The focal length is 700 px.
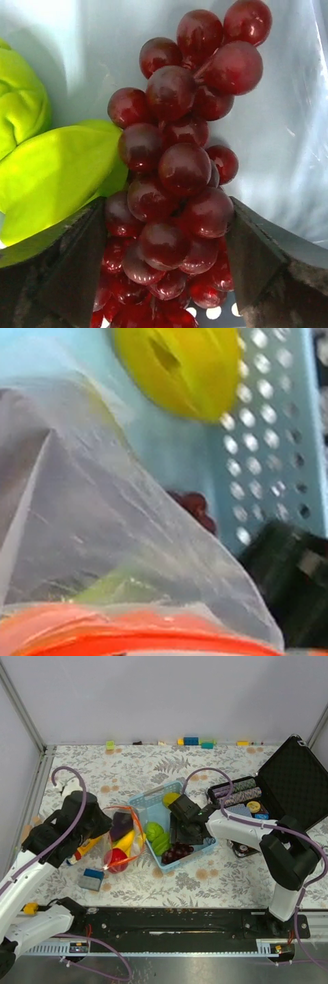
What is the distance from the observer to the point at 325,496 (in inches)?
17.09

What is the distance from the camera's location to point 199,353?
426 millimetres

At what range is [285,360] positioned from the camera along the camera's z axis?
438 millimetres

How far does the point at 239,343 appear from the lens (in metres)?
0.450

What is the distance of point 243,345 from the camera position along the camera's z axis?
0.455 m

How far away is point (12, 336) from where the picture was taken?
0.396 m

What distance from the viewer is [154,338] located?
0.412 meters

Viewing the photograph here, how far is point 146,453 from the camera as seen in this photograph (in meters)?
0.455
